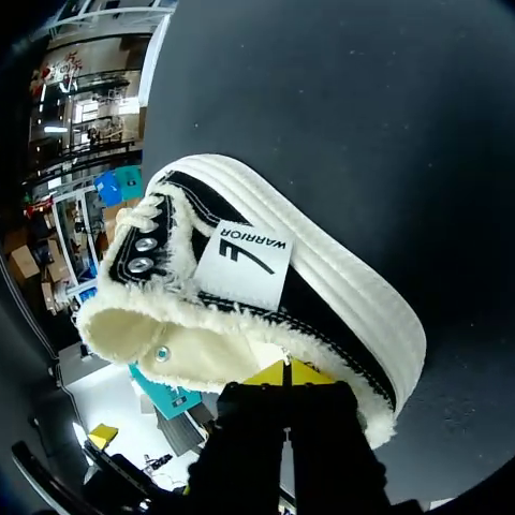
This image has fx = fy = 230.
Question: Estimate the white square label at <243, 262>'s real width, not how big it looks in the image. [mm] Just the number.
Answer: 34

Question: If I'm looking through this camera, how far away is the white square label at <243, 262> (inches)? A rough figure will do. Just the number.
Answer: 3

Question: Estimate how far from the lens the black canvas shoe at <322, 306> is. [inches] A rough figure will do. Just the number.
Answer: 3

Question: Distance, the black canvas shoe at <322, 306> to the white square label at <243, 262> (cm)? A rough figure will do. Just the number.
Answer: 4

